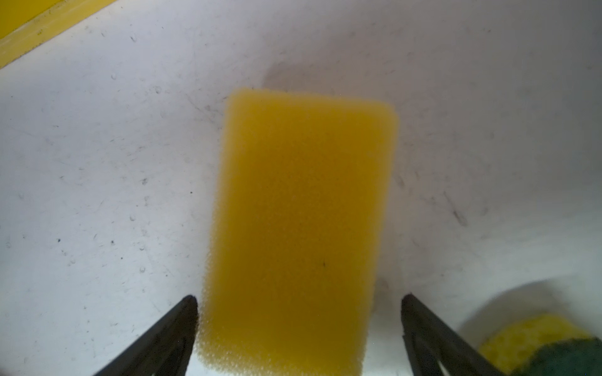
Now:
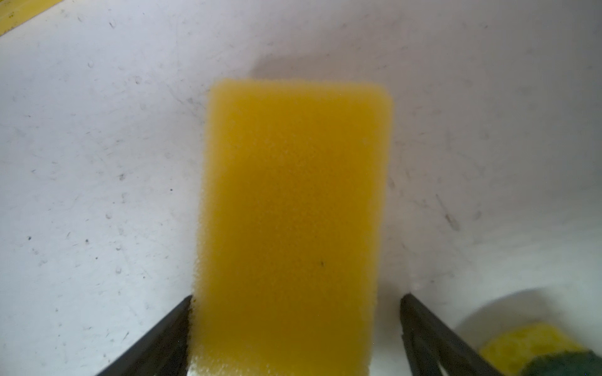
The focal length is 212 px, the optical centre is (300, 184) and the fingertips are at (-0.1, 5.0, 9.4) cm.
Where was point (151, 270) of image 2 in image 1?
[173, 269]
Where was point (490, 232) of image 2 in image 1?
[497, 228]
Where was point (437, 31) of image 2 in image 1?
[441, 37]
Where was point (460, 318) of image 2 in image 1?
[470, 310]
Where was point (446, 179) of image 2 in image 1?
[453, 177]
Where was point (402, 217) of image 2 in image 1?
[411, 214]
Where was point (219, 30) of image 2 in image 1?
[234, 41]
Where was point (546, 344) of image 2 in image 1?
[553, 333]
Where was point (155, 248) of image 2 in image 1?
[177, 247]
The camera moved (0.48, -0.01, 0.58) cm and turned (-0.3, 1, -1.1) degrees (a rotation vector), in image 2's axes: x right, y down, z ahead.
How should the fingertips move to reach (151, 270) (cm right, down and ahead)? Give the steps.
Match in image 1: (173, 269)
Lens distortion: small
Corrected for the turn = (173, 269) rotated by (0.3, -1, 1.1) degrees = (167, 266)
Parallax in x = 167 - 151 = 16 px
Pixels from centre = 167 - 300 = -133 px
Depth = (focal length * move right - pixels from centre * move ahead) / parallax = (212 * 0.48 - (-133) * 0.58) / 16 = (101.76 - (-77.14)) / 16 = 178.9 / 16 = 11.2 cm
Right of the camera: about -7.9 cm
Down from the camera: about 4.3 cm
Offset = (right, down, depth) - fingertips = (-7.9, 4.3, 11.2) - (-0.1, 5.0, 9.4) = (-7.8, -0.7, 1.8) cm
Between the fingers? no
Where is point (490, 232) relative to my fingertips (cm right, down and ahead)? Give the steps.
Match in image 1: (497, 228)
Lens distortion: small
Corrected for the turn = (497, 228) rotated by (0.3, -1, 1.1) degrees = (489, 230)
Parallax in y = 230 - 232 = -2 px, too small to triangulate
Depth: about 9.3 cm
Right of the camera = (x - centre x) * depth / focal length = (490 - 300) * 9.3 / 212 = 8.3 cm
Down from the camera = (y - centre y) * depth / focal length = (232 - 184) * 9.3 / 212 = 2.1 cm
Offset = (right, down, depth) - fingertips = (8.3, 2.1, 9.3) - (-0.1, 5.0, 9.4) = (8.4, -2.9, -0.1) cm
Between the fingers? no
